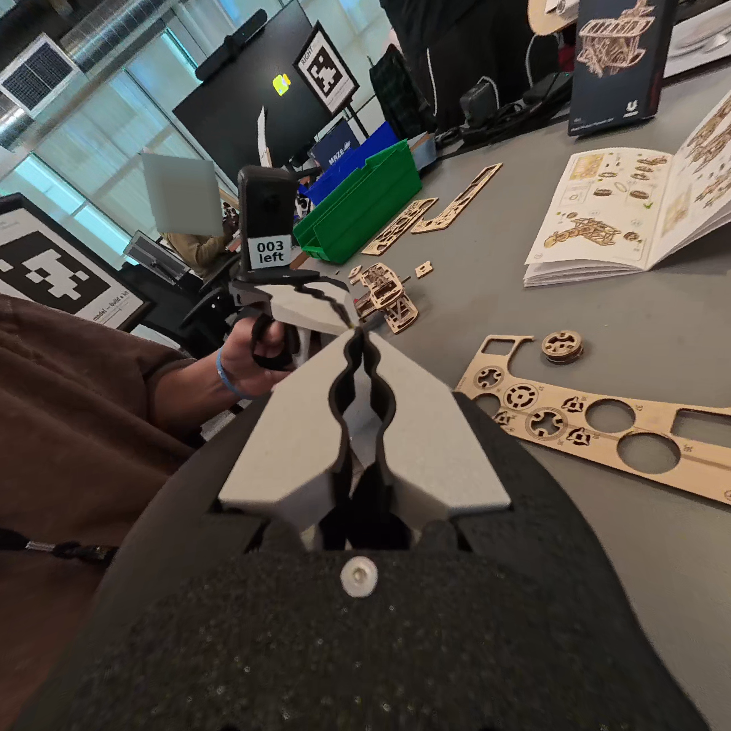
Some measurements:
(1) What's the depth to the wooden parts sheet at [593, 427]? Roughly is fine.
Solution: 192 millimeters
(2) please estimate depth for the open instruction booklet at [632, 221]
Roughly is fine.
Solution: 262 millimeters
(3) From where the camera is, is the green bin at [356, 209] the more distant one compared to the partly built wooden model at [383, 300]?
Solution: yes
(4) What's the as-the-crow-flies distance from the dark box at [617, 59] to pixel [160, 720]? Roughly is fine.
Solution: 591 millimeters
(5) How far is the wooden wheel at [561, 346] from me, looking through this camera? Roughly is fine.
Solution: 234 millimeters
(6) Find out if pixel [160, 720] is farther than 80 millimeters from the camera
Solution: no
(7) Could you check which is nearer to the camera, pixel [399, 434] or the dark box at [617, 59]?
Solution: pixel [399, 434]
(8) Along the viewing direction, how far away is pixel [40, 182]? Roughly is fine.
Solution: 3869 millimeters
